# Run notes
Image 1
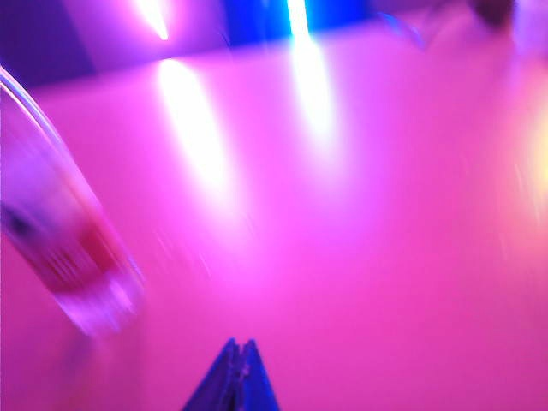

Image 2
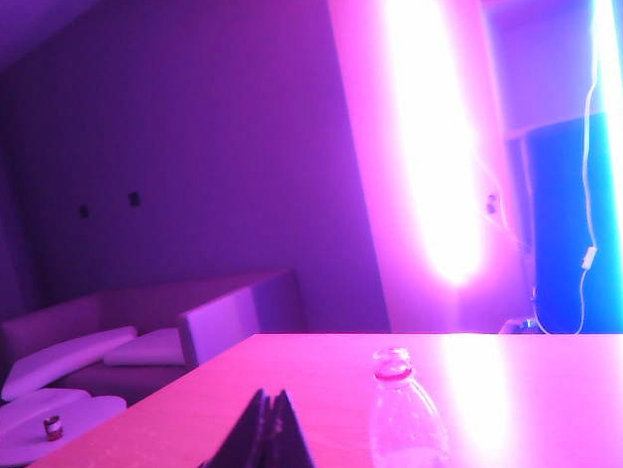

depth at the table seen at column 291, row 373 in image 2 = 98.1 cm
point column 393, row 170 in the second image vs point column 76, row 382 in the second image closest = point column 393, row 170 in the second image
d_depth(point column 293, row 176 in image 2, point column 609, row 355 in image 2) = 171.0 cm
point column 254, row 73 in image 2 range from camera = 245.6 cm
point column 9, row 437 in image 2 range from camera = 191.3 cm
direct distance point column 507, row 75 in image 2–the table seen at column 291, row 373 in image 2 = 104.9 cm
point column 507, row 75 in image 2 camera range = 132.9 cm
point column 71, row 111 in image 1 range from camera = 76.4 cm
